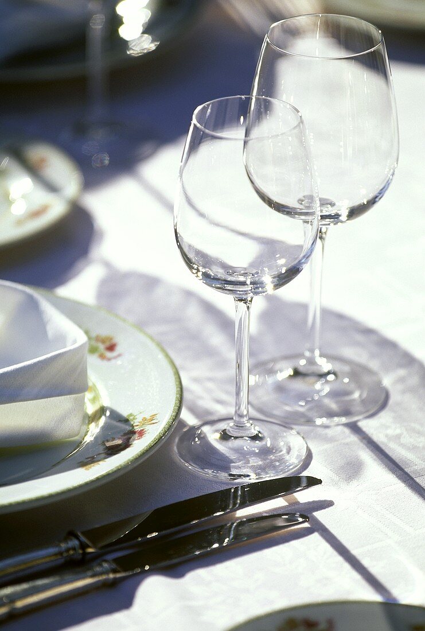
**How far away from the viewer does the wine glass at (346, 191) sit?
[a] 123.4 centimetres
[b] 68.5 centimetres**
[b] 68.5 centimetres

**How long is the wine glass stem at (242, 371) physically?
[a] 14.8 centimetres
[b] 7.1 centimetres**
[b] 7.1 centimetres

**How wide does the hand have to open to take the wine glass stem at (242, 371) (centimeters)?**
0.7 centimetres

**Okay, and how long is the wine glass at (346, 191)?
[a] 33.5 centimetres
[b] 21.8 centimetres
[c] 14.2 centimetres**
[b] 21.8 centimetres

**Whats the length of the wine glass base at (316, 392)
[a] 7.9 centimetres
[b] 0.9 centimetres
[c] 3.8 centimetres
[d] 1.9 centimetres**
[a] 7.9 centimetres

